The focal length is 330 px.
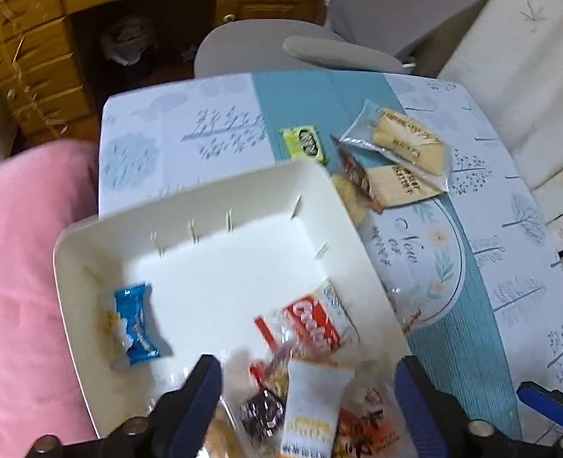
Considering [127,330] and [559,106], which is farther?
[559,106]

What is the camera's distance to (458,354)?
0.326 meters

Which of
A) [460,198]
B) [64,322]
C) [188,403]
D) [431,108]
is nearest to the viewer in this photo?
[188,403]

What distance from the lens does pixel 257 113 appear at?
1.417 feet

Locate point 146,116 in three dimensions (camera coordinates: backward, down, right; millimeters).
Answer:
(-407, -156, -182)

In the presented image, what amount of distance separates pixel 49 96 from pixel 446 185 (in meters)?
1.290

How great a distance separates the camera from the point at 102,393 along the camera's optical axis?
8.29 inches

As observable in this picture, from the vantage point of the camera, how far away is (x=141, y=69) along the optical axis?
1282 millimetres

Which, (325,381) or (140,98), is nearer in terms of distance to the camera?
(325,381)

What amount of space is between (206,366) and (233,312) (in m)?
0.213

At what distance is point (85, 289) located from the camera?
0.863 feet

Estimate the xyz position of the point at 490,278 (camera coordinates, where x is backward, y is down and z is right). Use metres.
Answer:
(-0.379, 0.058, 0.279)

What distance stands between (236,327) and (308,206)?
139 mm

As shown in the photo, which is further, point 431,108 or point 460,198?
point 431,108

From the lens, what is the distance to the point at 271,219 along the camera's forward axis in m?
0.359

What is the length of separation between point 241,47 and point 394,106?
529mm

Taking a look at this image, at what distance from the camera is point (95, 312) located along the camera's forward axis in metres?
0.266

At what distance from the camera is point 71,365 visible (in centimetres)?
38.6

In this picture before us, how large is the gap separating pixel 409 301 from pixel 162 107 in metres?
0.401

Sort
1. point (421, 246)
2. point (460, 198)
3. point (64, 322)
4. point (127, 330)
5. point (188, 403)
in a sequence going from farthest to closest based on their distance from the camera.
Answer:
point (460, 198)
point (421, 246)
point (127, 330)
point (64, 322)
point (188, 403)

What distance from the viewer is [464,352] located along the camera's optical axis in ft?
1.077

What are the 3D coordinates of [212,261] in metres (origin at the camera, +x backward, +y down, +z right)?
(-0.330, 0.032, -0.070)

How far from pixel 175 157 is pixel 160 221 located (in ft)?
0.413
